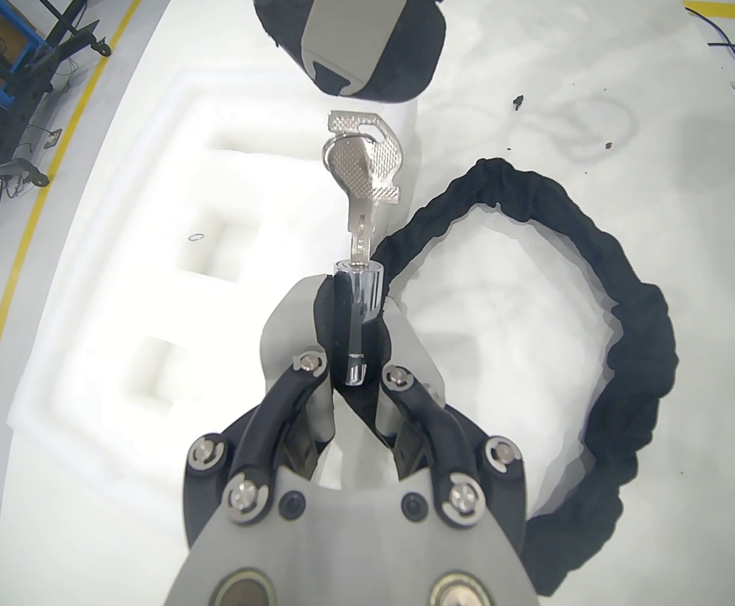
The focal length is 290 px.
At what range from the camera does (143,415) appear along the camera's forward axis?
0.526 feet

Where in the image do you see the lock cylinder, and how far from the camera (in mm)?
[364, 287], 114 mm

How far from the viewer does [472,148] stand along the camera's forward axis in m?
0.215

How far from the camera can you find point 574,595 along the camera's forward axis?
0.430 ft

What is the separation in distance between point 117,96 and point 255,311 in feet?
6.682

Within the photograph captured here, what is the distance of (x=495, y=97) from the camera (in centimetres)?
22.6

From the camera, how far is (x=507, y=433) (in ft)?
0.518

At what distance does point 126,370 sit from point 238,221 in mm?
123

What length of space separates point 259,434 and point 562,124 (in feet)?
0.914

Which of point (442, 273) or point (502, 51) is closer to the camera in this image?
point (442, 273)

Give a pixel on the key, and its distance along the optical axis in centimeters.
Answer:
(364, 161), 10.7 centimeters

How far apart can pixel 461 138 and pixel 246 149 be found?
0.167 metres

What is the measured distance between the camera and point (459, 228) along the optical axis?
0.648 feet

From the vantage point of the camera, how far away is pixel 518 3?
0.253m

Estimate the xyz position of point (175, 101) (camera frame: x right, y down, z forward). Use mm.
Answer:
(-163, -172, 227)

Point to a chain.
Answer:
(637,319)

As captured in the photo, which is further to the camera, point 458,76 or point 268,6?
point 458,76

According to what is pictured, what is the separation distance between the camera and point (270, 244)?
0.182 meters

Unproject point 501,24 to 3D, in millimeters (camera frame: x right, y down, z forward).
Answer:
(123, -253, 248)
